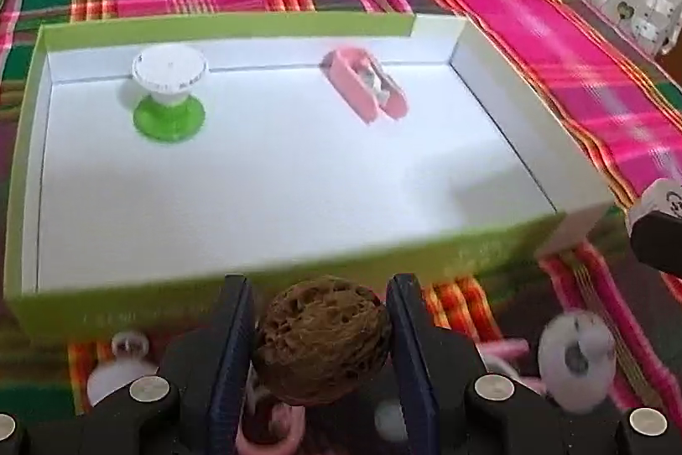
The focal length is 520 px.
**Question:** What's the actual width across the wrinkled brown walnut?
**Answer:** around 0.030 m

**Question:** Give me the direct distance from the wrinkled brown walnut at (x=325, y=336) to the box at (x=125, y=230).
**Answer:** around 0.117 m

